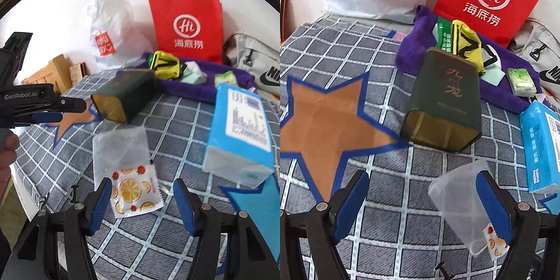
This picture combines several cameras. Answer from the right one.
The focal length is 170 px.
Now determine: the small green tissue pack at x=521, y=82 or the blue tissue pack at x=545, y=146, which is farther from the camera? -> the small green tissue pack
open gripper how much for the dark green box at x=444, y=103, in metres? -> approximately 0.078 meters
At what distance from the camera does the yellow pouch at x=466, y=45 appear, in metres? -> approximately 0.277 meters
